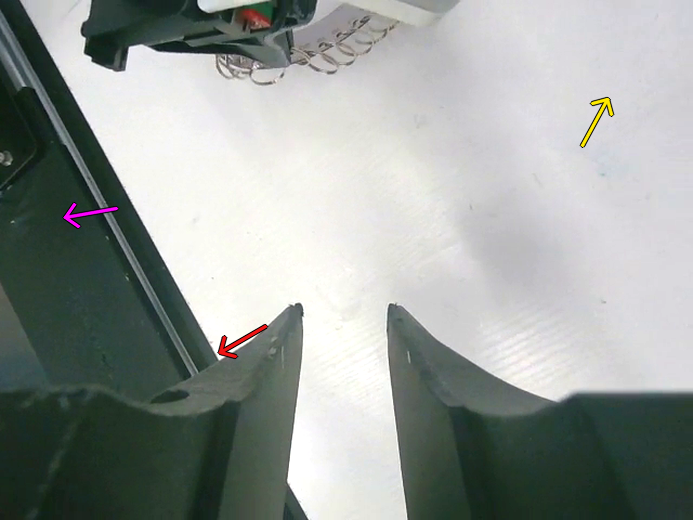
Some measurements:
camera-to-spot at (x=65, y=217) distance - 37 centimeters.
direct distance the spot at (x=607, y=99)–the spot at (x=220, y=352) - 32 centimeters.
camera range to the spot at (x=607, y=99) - 25 centimeters.
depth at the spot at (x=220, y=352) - 34 centimeters.
